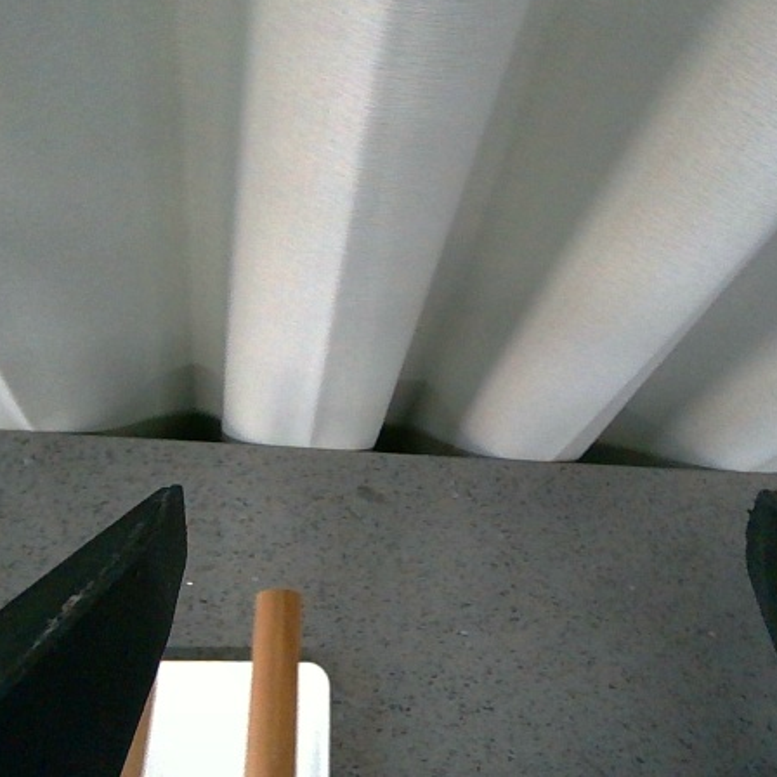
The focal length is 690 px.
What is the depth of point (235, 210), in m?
0.281
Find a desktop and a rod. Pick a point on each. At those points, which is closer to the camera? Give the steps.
Desktop: at (540, 588), depth ≈ 37.0 cm
Rod: at (274, 682), depth ≈ 20.1 cm
Depths: 20.1 < 37.0
Closer to the camera: rod
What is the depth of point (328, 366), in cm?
31.7
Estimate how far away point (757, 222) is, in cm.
25.3
